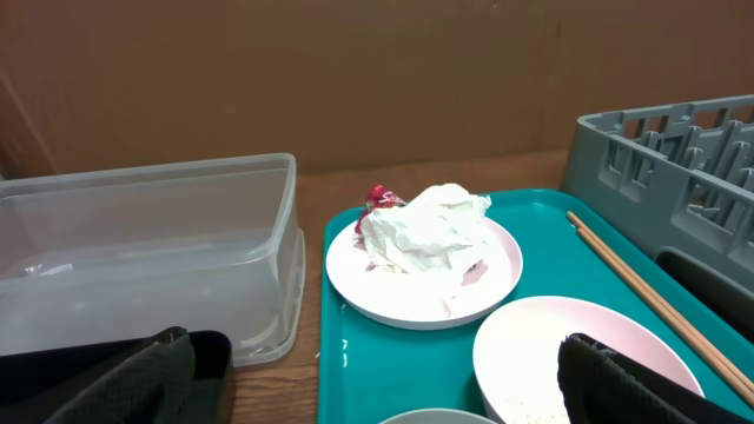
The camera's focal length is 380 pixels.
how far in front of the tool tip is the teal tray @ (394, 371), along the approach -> Roughly 12.7 centimetres.
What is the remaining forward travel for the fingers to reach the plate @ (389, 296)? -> Roughly 20.6 centimetres.
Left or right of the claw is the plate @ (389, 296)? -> Right.
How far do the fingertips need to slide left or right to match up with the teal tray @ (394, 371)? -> 1.2 centimetres to the right.
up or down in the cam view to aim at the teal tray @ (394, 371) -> Down.
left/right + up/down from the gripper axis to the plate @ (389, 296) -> 1.0 centimetres to the right and 14.7 centimetres down.
